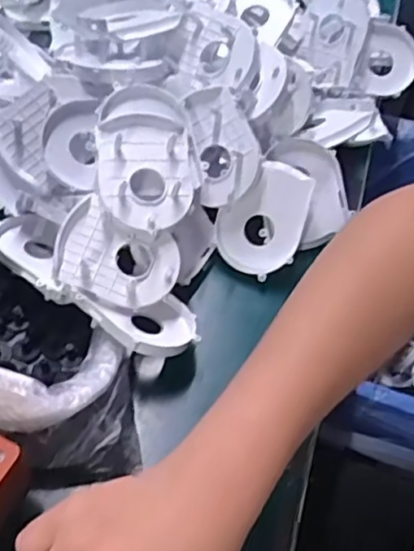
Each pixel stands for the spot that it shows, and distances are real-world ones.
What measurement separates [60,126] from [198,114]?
10.0 centimetres

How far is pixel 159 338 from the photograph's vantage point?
16.56 inches

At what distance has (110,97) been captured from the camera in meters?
0.457

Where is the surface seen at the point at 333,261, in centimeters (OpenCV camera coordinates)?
(7.3, -0.7, 37.3)

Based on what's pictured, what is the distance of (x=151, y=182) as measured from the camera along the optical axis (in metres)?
0.448

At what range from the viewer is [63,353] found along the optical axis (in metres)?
0.445

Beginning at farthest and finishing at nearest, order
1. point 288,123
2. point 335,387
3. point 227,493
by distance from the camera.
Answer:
point 288,123 > point 335,387 > point 227,493

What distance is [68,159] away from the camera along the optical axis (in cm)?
46.5

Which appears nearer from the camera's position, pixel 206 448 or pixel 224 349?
pixel 206 448

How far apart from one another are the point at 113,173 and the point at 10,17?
304 millimetres

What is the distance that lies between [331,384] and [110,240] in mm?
185

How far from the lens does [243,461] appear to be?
304mm

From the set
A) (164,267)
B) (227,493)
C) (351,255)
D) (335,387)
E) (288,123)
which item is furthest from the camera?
(288,123)

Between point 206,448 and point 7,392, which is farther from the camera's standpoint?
point 7,392

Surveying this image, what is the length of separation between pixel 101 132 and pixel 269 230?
14.3 cm

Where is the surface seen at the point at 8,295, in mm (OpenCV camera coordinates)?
(-142, 15, 455)

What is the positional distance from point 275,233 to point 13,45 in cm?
29.7

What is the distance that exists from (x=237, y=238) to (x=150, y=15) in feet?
0.605

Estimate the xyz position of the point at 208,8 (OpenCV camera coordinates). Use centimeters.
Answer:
(0.1, -19.8, 50.3)

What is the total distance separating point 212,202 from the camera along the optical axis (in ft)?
1.579

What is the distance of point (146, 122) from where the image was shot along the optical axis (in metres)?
0.454

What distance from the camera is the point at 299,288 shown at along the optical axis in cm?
36.6
